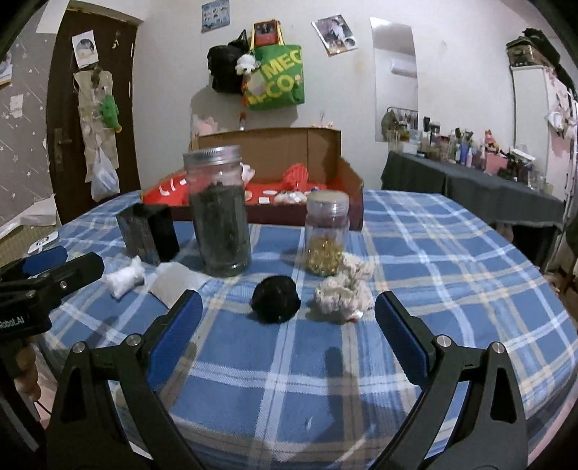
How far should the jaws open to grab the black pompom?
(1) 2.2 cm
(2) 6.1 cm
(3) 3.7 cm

(3)

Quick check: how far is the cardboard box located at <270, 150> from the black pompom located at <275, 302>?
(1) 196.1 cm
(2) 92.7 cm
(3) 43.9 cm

(3)

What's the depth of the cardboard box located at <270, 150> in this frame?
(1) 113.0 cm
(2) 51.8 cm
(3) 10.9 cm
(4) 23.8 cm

(2)

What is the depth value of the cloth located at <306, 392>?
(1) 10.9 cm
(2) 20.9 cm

(1)

